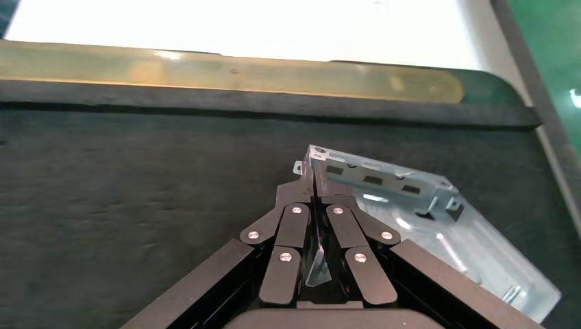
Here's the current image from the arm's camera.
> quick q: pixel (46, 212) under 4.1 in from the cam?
No.
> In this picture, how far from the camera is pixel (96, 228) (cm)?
19.8 cm.
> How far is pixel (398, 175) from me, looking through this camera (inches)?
7.4 in.
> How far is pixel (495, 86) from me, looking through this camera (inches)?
11.4 in.
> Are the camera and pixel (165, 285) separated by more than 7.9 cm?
Yes.
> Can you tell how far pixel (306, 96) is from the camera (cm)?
25.4 cm.
